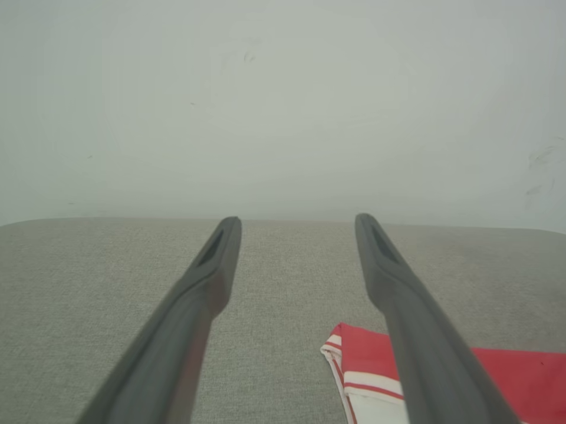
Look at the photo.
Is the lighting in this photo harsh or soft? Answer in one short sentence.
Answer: The lighting is soft and fairly even, with no harsh shadows.
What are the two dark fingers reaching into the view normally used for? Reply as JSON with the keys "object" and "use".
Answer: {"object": "gripper fingers", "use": "grasping and holding objects"}
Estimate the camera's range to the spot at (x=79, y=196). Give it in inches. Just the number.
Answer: 26.1
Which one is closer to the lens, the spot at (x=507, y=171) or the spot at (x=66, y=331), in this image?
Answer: spot at (x=66, y=331)
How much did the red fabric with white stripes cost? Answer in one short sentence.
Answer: The photo doesn't show what the fabric cost, so I can't tell.
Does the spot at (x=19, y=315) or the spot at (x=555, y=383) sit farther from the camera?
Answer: spot at (x=19, y=315)
